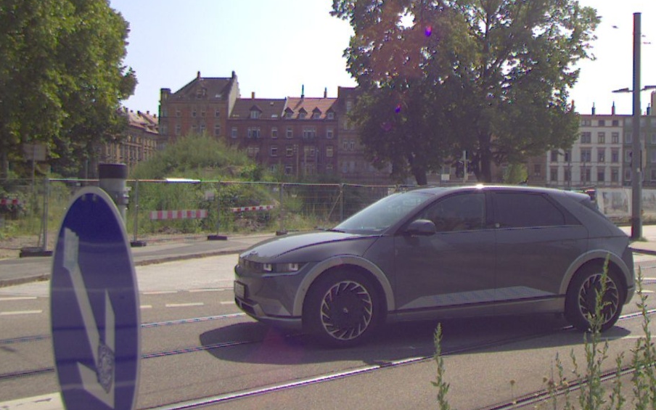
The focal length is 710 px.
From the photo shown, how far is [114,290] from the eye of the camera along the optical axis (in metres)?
10.9

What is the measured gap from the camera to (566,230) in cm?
777

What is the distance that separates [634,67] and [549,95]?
35009 mm

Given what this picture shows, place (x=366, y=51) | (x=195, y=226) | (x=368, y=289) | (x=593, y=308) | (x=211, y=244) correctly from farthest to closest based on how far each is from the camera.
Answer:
(x=366, y=51) → (x=195, y=226) → (x=211, y=244) → (x=593, y=308) → (x=368, y=289)

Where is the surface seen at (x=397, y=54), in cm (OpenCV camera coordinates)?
(502, -1035, 5059)

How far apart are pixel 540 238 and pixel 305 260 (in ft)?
8.48

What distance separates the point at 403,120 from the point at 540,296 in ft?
150

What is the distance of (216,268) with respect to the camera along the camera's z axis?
13.8 metres

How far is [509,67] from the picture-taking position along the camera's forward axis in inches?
2171

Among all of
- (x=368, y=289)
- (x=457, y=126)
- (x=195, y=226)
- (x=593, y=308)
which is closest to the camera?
(x=368, y=289)

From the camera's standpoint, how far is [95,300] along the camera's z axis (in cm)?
949

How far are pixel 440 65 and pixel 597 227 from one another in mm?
41683

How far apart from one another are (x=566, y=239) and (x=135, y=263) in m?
10.2

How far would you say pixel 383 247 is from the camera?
7.03 meters

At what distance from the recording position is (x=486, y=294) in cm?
739

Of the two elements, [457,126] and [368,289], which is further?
[457,126]

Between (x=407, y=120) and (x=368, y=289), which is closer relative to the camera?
(x=368, y=289)

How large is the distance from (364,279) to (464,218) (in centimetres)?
119

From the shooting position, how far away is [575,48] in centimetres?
5637

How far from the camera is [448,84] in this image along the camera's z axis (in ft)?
163

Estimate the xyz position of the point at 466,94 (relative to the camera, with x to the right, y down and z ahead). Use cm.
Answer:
(1199, -906, 6042)

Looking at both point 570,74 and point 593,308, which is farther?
point 570,74

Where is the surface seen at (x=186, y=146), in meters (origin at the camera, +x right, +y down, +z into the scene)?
(-9.12, -3.70, 47.07)
